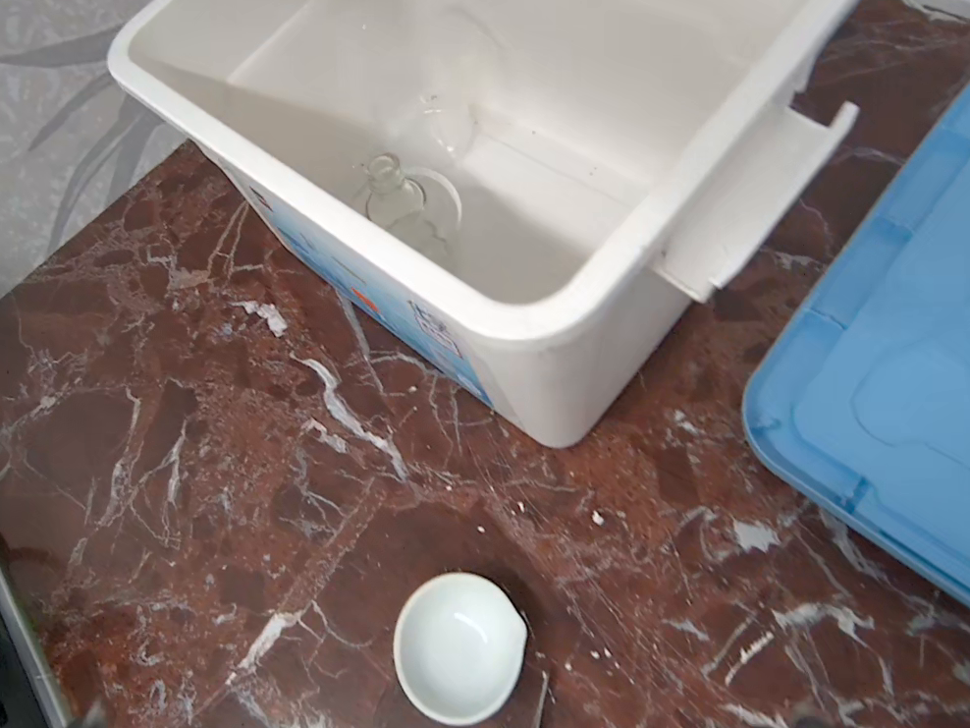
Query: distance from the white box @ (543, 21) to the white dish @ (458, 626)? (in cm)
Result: 35
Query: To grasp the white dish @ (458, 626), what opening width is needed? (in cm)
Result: 7
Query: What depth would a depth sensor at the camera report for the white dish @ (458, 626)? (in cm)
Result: 34
